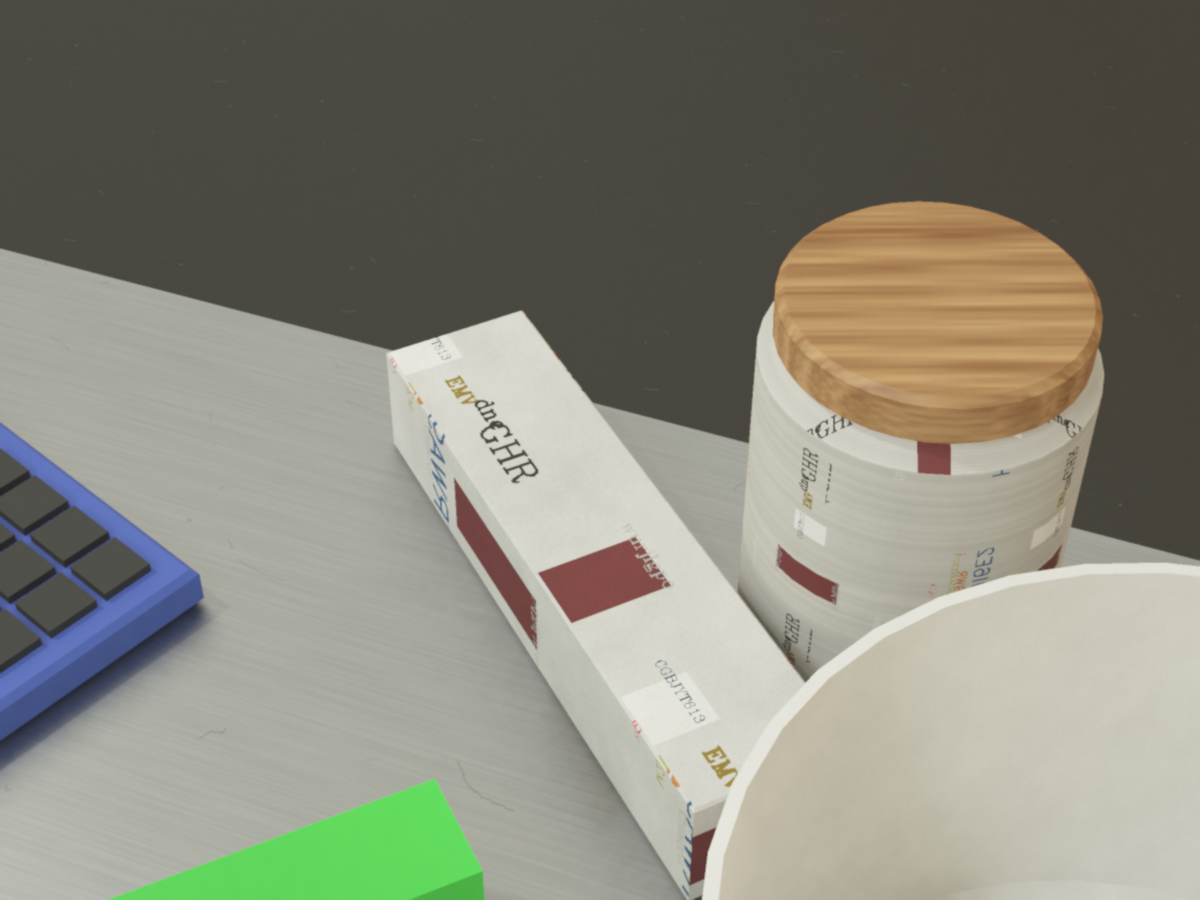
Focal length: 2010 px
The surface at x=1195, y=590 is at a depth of 44 cm.
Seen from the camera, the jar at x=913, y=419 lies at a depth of 47 cm.
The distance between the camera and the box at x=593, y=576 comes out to 54 cm.
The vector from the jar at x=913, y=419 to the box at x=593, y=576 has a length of 11 cm.
